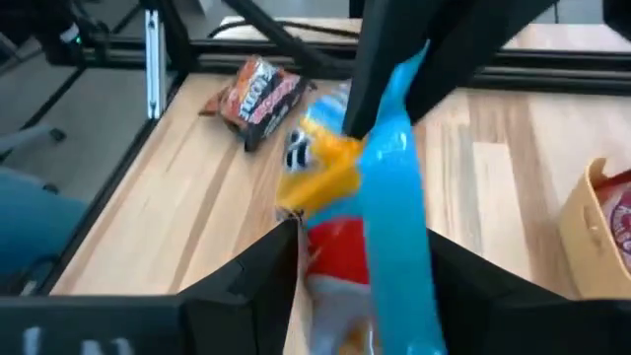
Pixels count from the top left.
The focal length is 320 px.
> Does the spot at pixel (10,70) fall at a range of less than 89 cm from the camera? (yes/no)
No.
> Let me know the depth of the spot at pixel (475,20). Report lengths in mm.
71 mm.
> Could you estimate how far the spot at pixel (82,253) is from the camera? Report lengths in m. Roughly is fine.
0.37 m.
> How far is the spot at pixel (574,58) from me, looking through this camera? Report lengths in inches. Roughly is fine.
18 in.
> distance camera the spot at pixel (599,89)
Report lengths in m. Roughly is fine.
0.44 m.
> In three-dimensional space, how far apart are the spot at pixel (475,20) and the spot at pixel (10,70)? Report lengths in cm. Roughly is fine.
284 cm.
